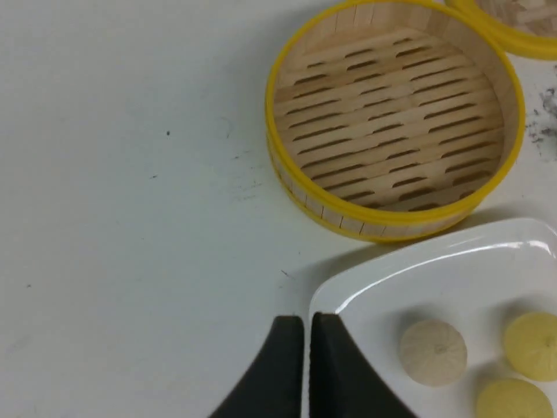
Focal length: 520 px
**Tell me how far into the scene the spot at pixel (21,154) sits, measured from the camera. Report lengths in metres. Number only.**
0.519

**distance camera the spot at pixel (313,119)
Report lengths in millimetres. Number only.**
490

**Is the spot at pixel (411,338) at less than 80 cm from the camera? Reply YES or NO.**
YES

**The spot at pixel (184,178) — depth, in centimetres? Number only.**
50.6

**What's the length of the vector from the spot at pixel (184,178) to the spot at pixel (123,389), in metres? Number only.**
0.197

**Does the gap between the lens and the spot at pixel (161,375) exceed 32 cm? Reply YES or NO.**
YES

